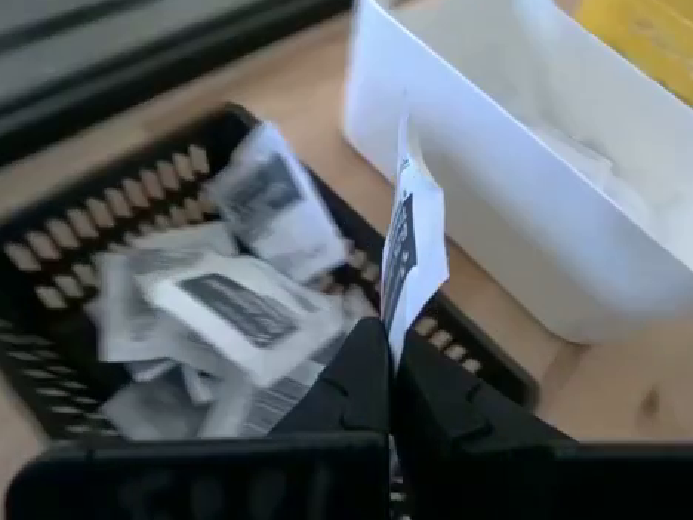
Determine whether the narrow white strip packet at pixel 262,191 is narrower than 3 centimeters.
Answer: No
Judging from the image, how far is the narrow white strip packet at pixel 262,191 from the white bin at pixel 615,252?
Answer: 13.2 centimeters or so.
